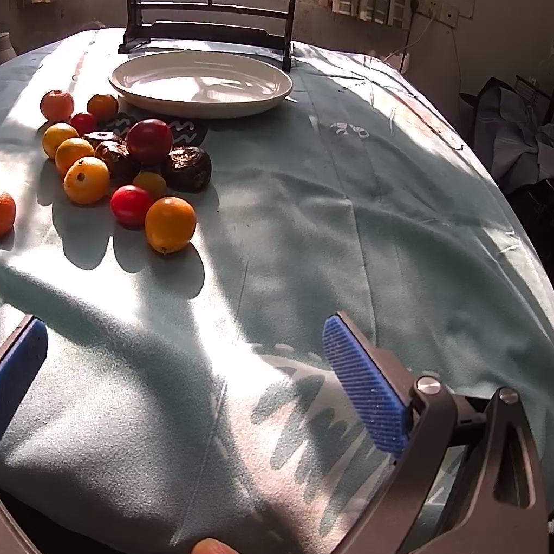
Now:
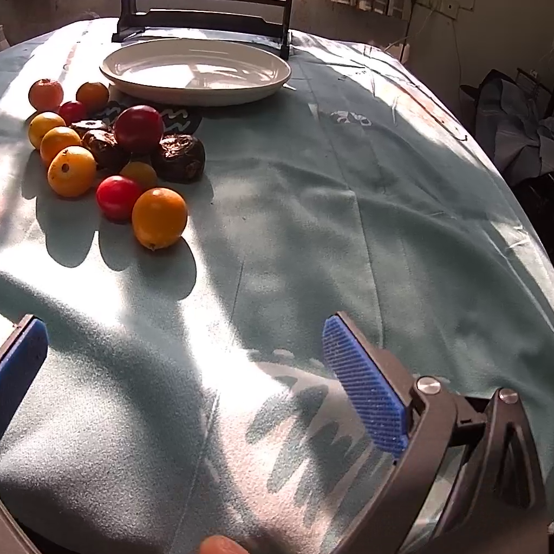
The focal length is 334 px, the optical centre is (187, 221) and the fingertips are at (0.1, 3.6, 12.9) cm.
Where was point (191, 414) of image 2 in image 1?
[203, 397]
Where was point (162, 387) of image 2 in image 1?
[177, 374]
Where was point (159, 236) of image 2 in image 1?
[170, 241]
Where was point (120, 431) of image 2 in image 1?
[137, 416]
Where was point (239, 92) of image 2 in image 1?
[242, 105]
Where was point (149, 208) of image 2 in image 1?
[161, 216]
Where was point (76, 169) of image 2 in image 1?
[91, 179]
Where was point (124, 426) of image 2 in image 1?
[141, 411]
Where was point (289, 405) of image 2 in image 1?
[290, 391]
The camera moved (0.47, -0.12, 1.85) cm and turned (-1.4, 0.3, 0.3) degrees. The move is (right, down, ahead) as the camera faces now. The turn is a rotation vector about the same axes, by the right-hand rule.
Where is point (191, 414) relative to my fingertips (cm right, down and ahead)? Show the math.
Match in image 1: (203, 397)
Lens distortion: too large to triangulate
Depth ≈ 11.8 cm
Right of the camera ≈ 0.2 cm
Down from the camera ≈ 7.7 cm
Offset = (right, down, depth) - fingertips = (0.2, 7.7, 11.8) - (0.1, 3.6, 12.9) = (0.1, 4.1, -1.1) cm
Between the fingers? no
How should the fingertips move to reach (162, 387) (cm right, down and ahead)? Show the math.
Match in image 1: (177, 374)
Lens distortion: significant, but it mostly cancels in the depth
Without the rotation = (177, 374) rotated by (1.4, -0.3, -0.3) degrees = (176, 364)
Shift in y = 364 - 387 = -23 px
Pixels from centre = 364 - 221 = 143 px
Depth = (focal length * move down - pixels from centre * move ahead) / shift = (334 * (-0.12) - 143 * 1.85) / (-23) = (-40.08 - 264.55) / (-23) = -304.63 / (-23) = 13.2 cm
Right of the camera ≈ -1.1 cm
Down from the camera ≈ 7.2 cm
Offset = (right, down, depth) - fingertips = (-1.1, 7.2, 13.2) - (0.1, 3.6, 12.9) = (-1.2, 3.6, 0.3) cm
Between the fingers? no
